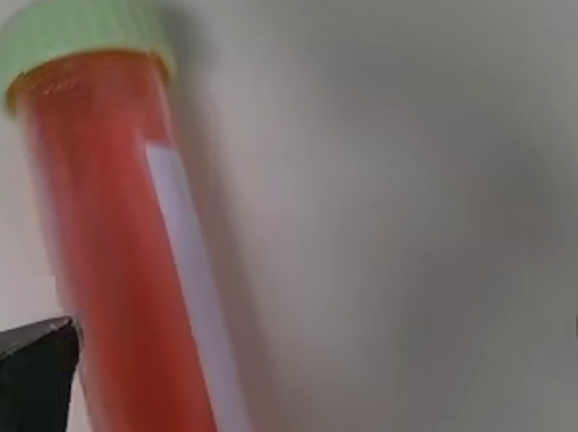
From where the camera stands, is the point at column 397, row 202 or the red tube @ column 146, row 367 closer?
Of the point at column 397, row 202 and the red tube @ column 146, row 367, the one in front from the camera's view is the red tube @ column 146, row 367.

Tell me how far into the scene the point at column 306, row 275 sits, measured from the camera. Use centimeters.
From where the picture was taken, the point at column 306, row 275 is about 17 cm away.

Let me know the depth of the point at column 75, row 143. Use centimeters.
The camera is separated from the point at column 75, row 143 by 15 cm.

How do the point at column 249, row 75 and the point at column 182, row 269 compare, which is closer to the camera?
The point at column 249, row 75 and the point at column 182, row 269 differ in depth, and the closer of them is the point at column 182, row 269.

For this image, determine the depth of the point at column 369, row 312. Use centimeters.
The range from the camera to the point at column 369, row 312 is 17 cm.

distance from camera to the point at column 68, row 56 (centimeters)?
The point at column 68, row 56 appears at a camera distance of 15 cm.

